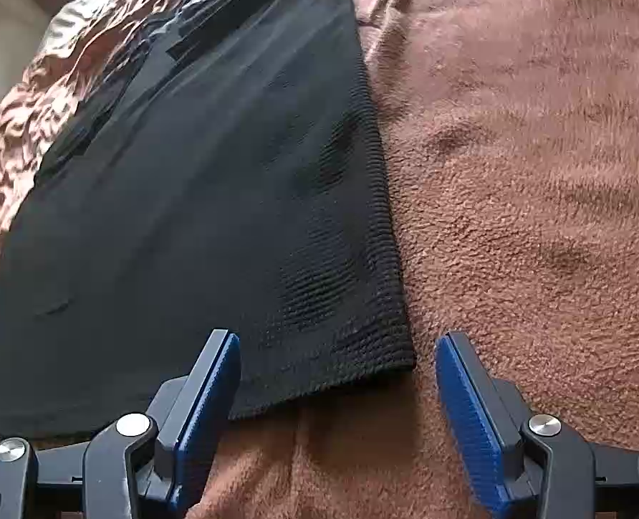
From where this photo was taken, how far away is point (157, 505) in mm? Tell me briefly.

Point (157, 505) has a depth from the camera of 64 millimetres.

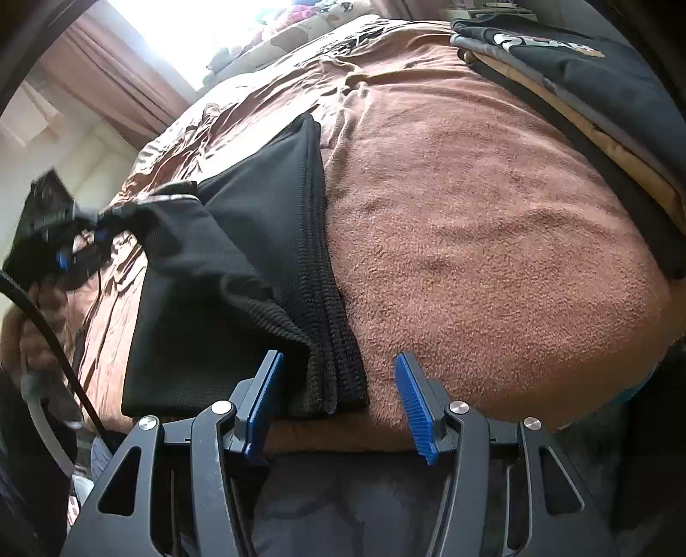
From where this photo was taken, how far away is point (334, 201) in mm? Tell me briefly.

Point (334, 201) has a depth from the camera of 216 millimetres.

